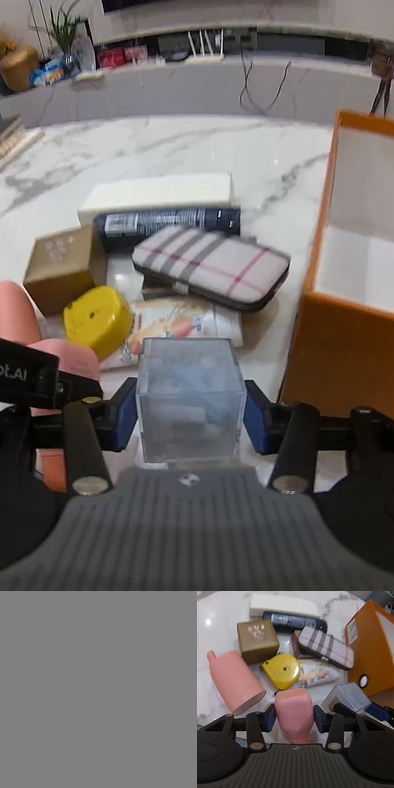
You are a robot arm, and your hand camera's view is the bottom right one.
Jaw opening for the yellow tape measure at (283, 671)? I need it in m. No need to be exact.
0.05 metres
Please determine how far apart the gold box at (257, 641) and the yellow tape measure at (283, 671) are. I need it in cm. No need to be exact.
6 centimetres
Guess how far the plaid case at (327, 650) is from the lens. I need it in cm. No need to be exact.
21 centimetres
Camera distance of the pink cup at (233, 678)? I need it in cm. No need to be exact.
15 centimetres
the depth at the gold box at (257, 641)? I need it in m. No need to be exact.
0.18 metres
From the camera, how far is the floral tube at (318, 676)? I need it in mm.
221 millimetres
